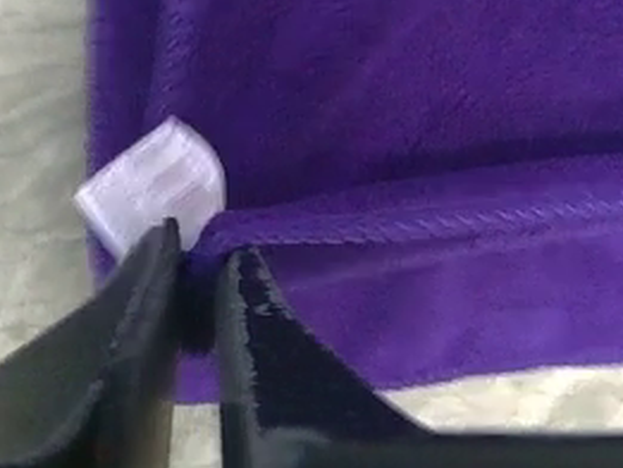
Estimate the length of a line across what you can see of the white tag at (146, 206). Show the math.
Real size ≈ 2.5 cm
Endpoints: (100, 241), (215, 156)
Size in pixels = sqrt((215 - 100)^2 + (241 - 156)^2) = 143 px
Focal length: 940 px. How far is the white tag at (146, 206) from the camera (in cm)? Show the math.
Distance from the camera = focal length * real size / size in pixels = 940 * 2.5 / 143 = 16.4 cm
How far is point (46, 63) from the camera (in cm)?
16.6
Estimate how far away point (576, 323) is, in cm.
23.2
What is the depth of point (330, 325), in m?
0.21
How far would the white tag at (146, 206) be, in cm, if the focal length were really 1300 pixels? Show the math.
Distance from the camera = focal length * real size / size in pixels = 1300 * 2.5 / 143 = 22.7 cm
